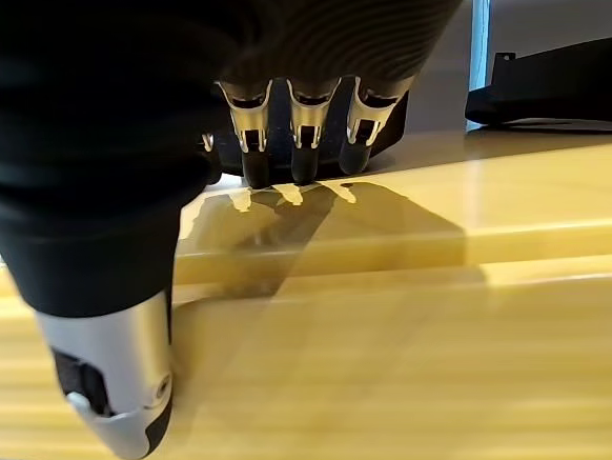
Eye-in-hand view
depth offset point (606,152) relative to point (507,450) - 71 millimetres.
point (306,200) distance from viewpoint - 141 millimetres.
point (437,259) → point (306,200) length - 70 millimetres.
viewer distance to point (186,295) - 86 millimetres.
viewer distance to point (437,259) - 83 millimetres.
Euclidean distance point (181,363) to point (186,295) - 18 millimetres.
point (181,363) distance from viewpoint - 84 millimetres.
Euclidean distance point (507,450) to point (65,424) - 115 millimetres.
